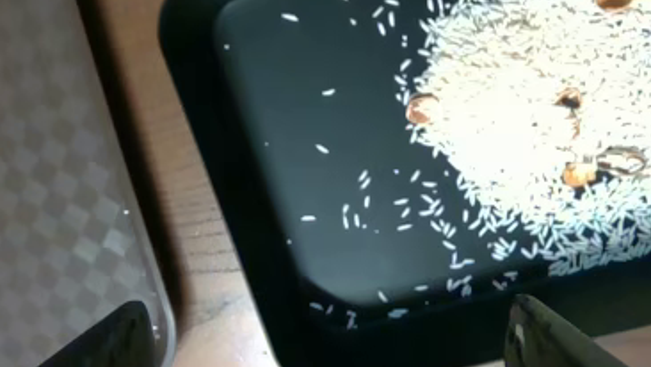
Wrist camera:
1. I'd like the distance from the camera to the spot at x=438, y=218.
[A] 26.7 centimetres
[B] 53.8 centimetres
A
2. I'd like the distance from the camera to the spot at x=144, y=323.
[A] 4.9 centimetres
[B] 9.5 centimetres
B
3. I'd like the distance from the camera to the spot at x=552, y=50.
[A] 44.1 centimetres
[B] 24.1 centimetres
B
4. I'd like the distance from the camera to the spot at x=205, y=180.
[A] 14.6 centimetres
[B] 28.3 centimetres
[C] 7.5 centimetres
B
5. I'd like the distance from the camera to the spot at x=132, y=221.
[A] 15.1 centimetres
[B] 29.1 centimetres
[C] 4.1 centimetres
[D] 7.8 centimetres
B
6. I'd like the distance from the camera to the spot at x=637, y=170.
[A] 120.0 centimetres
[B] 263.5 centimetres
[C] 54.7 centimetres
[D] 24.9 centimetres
D
